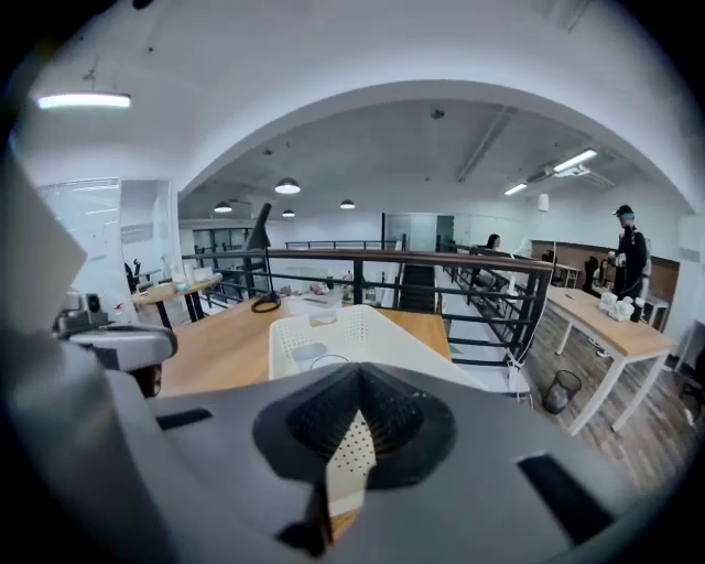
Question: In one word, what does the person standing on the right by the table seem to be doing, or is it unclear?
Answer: Unclear

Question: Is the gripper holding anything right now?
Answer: No, the gripper doesn't appear to be holding anything.

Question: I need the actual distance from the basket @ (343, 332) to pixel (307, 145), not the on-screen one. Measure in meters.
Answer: 4.12 meters

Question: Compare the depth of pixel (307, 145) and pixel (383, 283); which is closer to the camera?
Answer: Pixel (383, 283)

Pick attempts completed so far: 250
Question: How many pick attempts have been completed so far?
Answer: 250 pick attempts have been completed so far.

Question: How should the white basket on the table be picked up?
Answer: Grip it by its rim and keep it level so that nothing inside tips over.

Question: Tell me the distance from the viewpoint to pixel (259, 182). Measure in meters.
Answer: 4.21 meters

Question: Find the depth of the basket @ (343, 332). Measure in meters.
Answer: 0.43 meters

